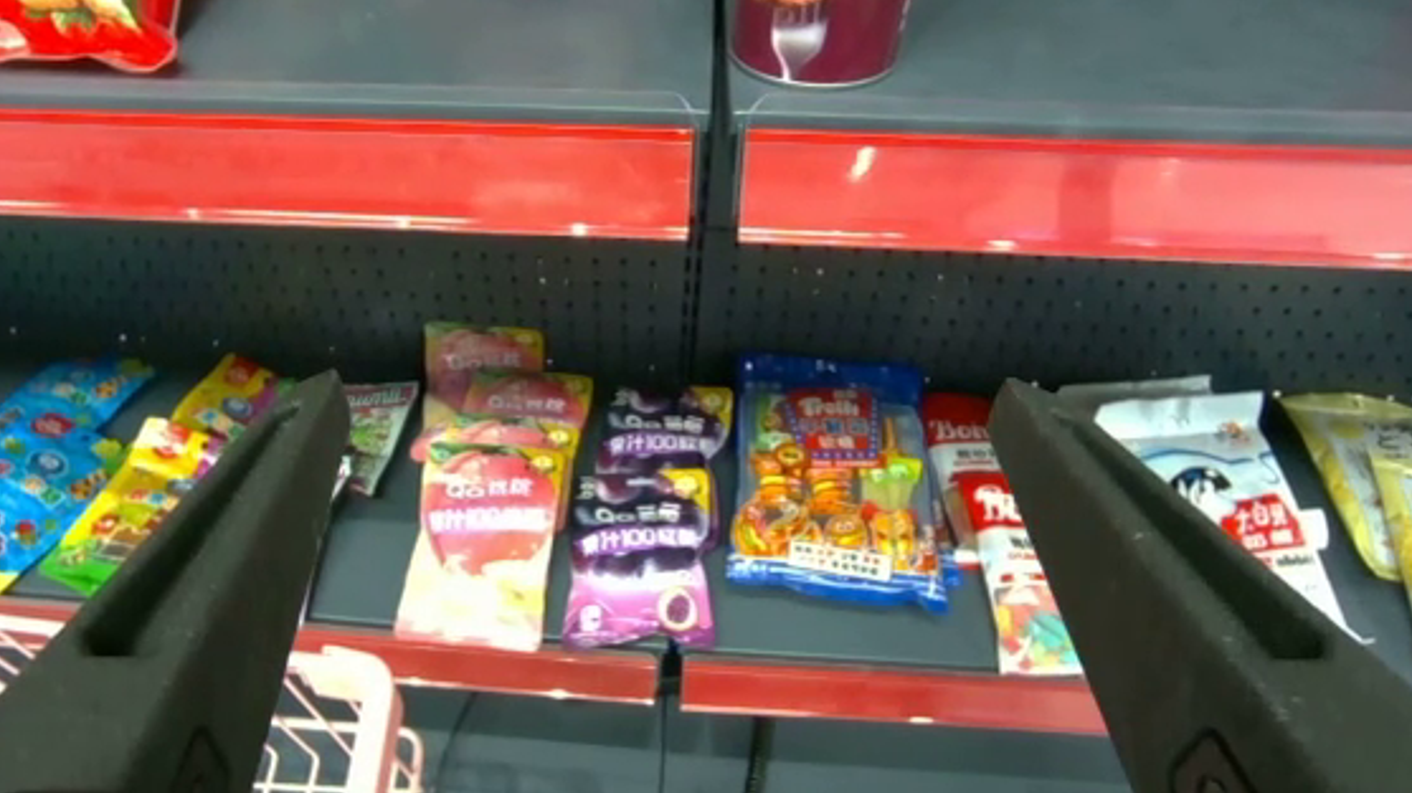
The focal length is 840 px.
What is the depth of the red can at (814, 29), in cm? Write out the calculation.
Real size: about 6.7 cm
Edge pixels: (733, 29), (901, 29)
Apparent size = 901 - 733 = 168 px
Distance from the camera = focal length * real size / apparent size = 840 * 6.7 / 168 = 33.5 cm
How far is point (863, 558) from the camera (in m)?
0.630
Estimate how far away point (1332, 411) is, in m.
0.754
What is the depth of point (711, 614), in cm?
62.0
